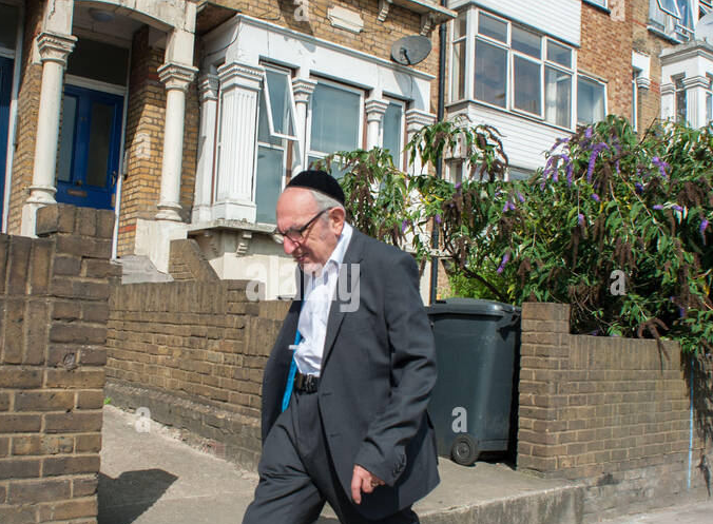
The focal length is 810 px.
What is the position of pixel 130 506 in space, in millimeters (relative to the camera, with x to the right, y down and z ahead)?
(-1247, 1348, 4275)

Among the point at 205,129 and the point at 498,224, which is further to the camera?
the point at 205,129

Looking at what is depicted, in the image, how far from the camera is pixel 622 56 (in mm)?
20435

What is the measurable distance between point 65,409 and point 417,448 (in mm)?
1556

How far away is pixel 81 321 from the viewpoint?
11.4ft

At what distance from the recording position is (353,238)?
3.10m

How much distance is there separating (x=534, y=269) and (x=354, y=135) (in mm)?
7145

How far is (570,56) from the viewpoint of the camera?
735 inches

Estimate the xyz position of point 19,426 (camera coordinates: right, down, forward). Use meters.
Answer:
(-1.42, 0.69, 3.27)

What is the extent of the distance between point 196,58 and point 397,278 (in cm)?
1114

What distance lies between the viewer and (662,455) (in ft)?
23.5

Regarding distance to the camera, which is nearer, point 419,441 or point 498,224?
point 419,441

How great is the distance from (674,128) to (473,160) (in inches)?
79.8

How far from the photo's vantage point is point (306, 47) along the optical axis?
43.9 ft

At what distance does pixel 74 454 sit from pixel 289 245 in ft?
4.49

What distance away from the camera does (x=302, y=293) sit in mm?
3209

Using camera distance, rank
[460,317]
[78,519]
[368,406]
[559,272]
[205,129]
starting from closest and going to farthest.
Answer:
[368,406] < [78,519] < [460,317] < [559,272] < [205,129]

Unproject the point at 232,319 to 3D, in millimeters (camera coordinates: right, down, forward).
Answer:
(-968, 456, 6210)

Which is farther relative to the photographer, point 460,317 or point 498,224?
point 498,224

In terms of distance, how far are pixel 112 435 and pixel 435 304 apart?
2837mm

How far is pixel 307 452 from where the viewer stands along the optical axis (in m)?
2.85

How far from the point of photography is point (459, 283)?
8.53 metres

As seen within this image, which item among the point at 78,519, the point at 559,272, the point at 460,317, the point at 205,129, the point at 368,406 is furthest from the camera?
the point at 205,129
